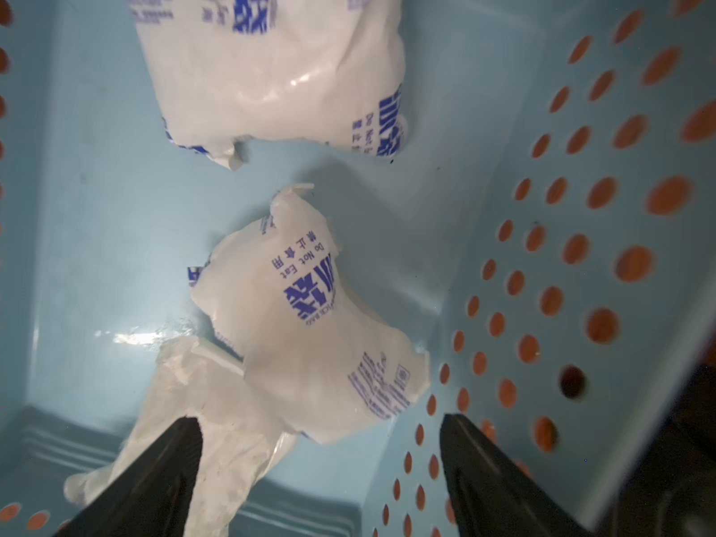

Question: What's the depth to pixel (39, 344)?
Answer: approximately 13 cm

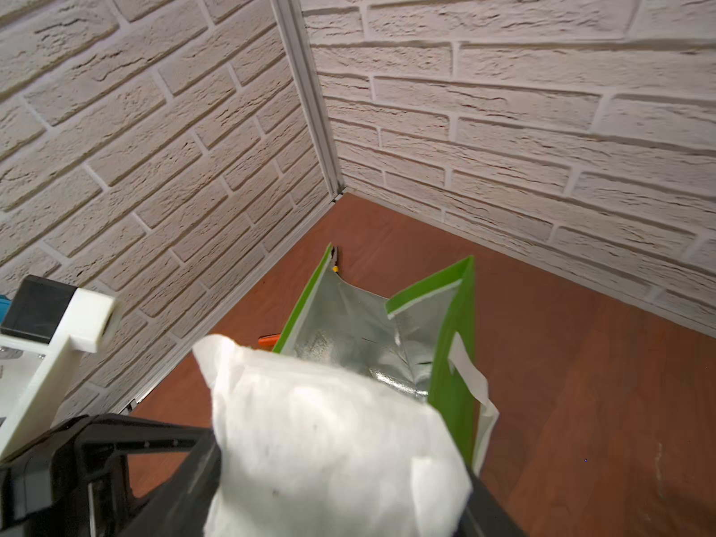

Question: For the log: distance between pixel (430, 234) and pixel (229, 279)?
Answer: approximately 44 cm

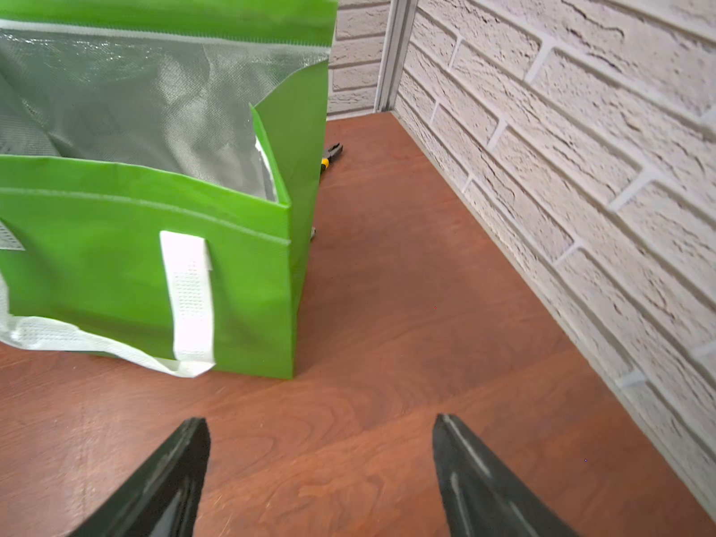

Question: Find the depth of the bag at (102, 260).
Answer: approximately 19 cm

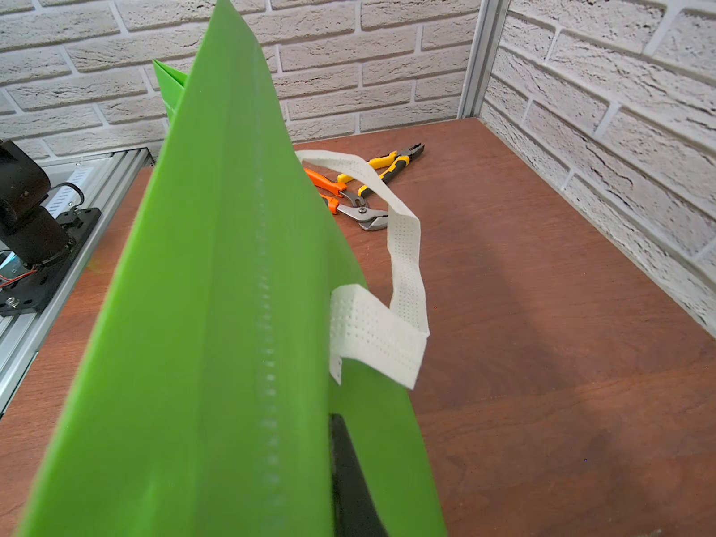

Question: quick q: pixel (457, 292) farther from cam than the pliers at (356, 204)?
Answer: no

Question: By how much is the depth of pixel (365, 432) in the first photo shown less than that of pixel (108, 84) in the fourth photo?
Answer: 34 cm

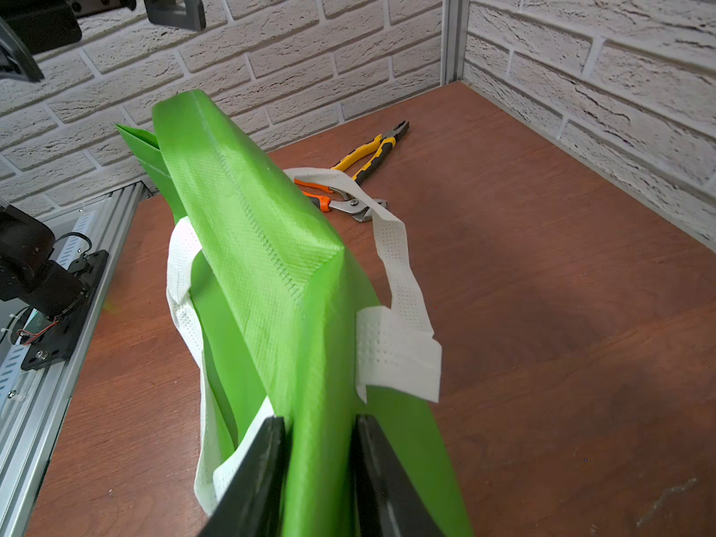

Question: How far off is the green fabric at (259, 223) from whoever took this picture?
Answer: approximately 12 cm

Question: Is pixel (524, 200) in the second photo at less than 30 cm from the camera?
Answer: no

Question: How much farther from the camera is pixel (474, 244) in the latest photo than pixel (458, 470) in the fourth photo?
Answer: 12 cm

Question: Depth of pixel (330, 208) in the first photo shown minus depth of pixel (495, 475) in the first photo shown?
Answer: approximately 5 cm

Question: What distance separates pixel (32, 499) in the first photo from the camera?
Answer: approximately 13 cm

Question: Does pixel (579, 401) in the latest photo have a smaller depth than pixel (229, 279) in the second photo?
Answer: yes

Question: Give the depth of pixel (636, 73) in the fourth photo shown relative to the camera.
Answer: approximately 39 cm

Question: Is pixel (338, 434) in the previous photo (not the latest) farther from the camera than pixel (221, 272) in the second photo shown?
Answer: no

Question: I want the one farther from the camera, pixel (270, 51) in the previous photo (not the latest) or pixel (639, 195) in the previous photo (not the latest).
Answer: pixel (270, 51) in the previous photo (not the latest)

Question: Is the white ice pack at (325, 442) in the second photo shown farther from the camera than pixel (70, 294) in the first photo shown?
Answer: no

